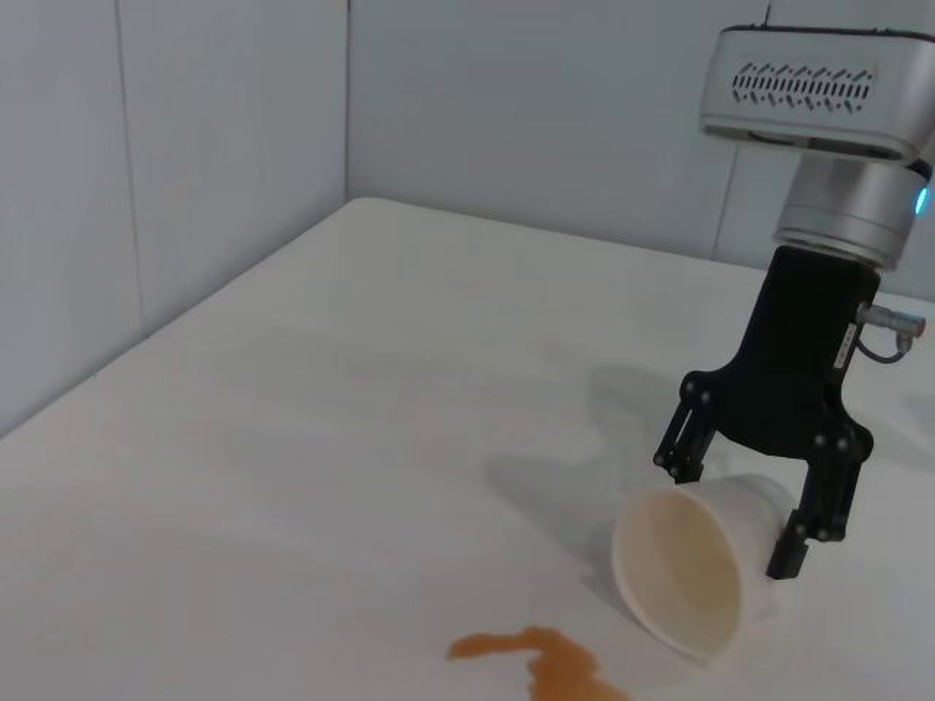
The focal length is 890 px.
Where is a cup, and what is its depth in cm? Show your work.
Pixel: (687, 561)
Edge pixels: (673, 647), (712, 479)
Apparent span = √((712 - 673)² + (647 - 479)²) = 172 px
True span ≈ 8.0 cm
Distance = focal length · true span / apparent span = 890 · 8.0 / 172 = 41.4 cm
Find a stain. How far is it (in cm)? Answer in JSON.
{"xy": [535, 665], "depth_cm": 39.8}
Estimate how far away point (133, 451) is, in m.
0.508
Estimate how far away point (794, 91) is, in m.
0.364
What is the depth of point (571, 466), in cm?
54.4
